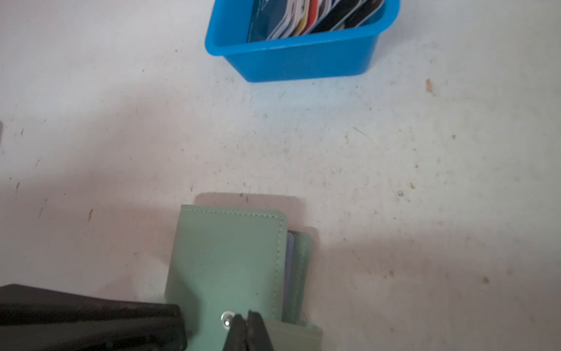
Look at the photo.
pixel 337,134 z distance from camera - 15 centimeters
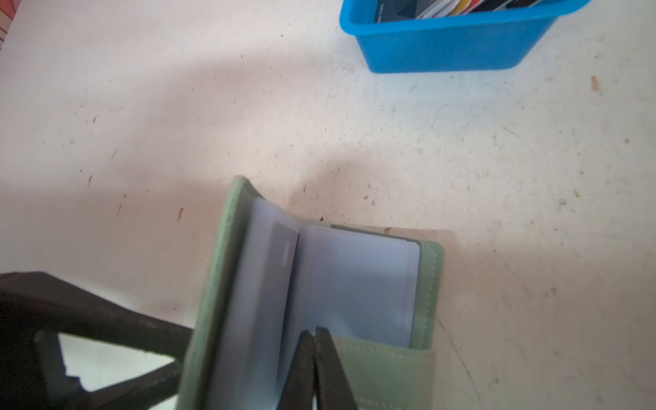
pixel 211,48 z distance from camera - 20 centimeters
